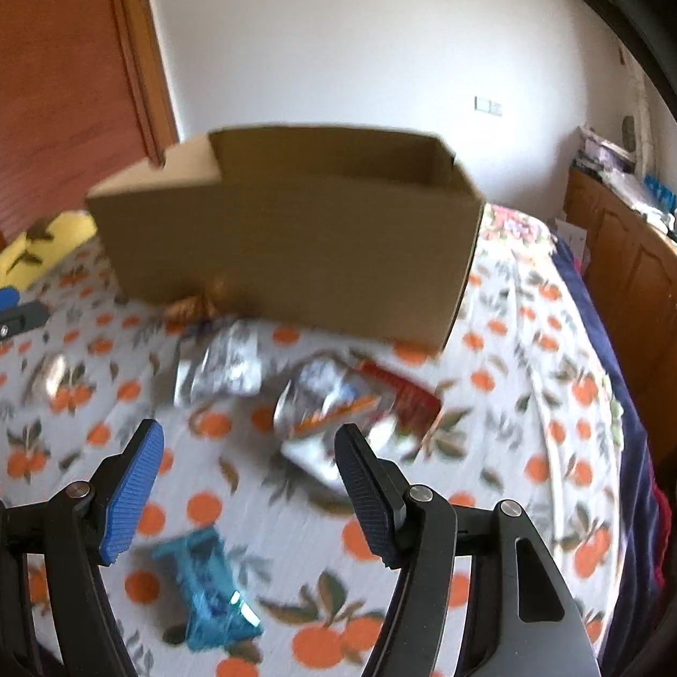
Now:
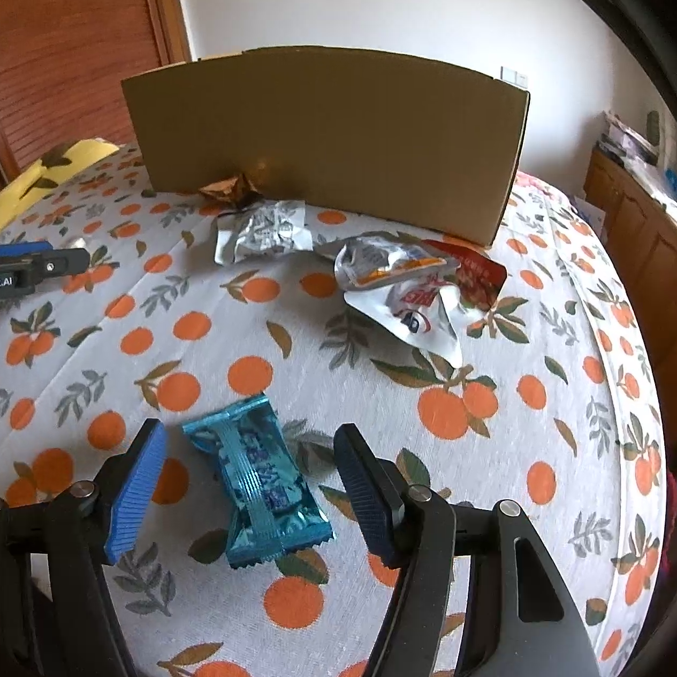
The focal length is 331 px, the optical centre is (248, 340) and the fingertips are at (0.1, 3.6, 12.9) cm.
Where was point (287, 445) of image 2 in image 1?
[231, 566]
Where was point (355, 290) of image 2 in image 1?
[291, 440]
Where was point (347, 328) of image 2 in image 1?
[286, 466]
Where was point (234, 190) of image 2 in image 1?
[195, 311]
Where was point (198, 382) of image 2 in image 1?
[164, 512]
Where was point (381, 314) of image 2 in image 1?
[314, 459]
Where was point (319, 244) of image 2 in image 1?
[268, 377]
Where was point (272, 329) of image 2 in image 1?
[223, 466]
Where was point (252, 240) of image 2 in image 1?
[206, 380]
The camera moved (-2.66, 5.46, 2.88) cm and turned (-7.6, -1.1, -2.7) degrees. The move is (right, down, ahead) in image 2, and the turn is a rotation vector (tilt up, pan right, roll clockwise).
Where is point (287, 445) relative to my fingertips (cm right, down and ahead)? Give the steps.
Same point in image 1: (231, 566)
Lens distortion: too large to triangulate
Depth by eye ≈ 12.8 cm
Right of the camera ≈ 1.6 cm
Down from the camera ≈ 4.2 cm
Offset = (right, down, depth) - fingertips = (1.6, 4.2, 12.8) - (0.1, 3.6, 12.9) = (1.5, 0.6, -0.1) cm
Would the fingertips close on that exact spot? yes
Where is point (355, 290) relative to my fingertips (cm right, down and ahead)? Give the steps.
Same point in image 1: (291, 440)
Lens distortion: small
Without the rotation = (291, 440) rotated by (7.6, 1.1, 2.7) degrees = (292, 396)
Disparity in y = 396 - 290 = 106 px
Pixels from centre = 396 - 340 = 56 px
Depth = (focal length * move down - pixels from centre * move ahead) / disparity = (331 * 5.46 - 56 * 2.88) / 106 = (1807.26 - 161.28) / 106 = 1645.98 / 106 = 15.5 cm
Right of the camera ≈ 5.3 cm
Down from the camera ≈ -2.5 cm
Offset = (right, down, depth) - fingertips = (5.3, -2.5, 15.5) - (0.1, 3.6, 12.9) = (5.2, -6.1, 2.6) cm
Would the fingertips close on that exact spot? no
